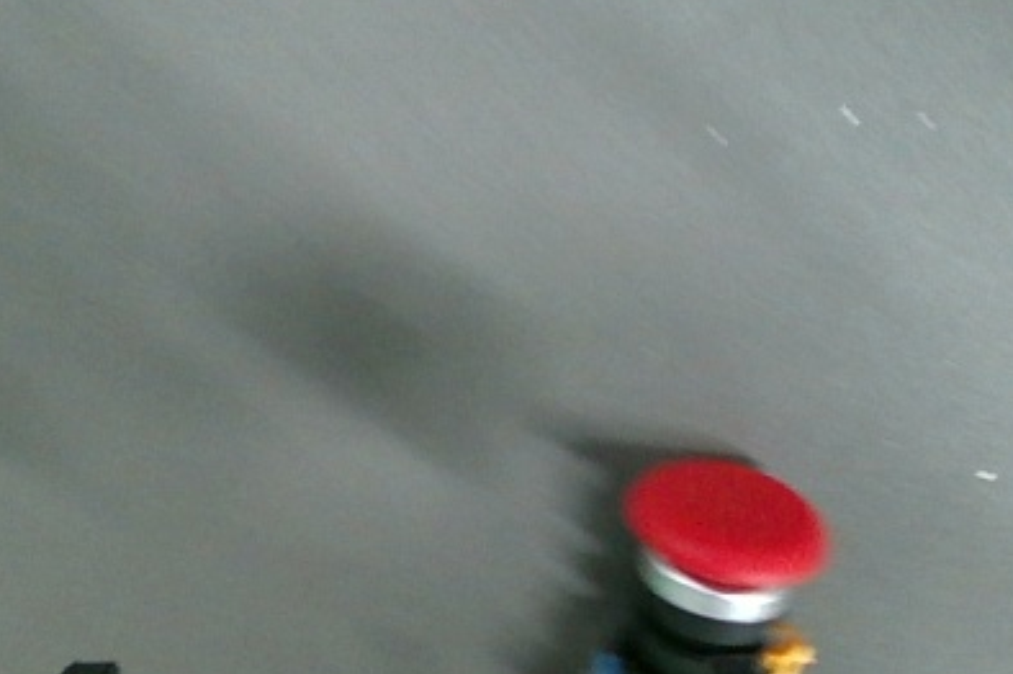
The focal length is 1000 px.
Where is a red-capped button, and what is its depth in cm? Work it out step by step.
Location: (726, 523)
Opposite edges: (628, 523), (821, 523)
Apparent span = 821 - 628 = 193 px
Actual span ≈ 3.9 cm
Depth = focal length * actual span / apparent span = 1000 * 3.9 / 193 = 20.2 cm
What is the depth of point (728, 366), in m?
0.203
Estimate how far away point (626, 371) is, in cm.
20.5
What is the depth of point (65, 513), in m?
0.224
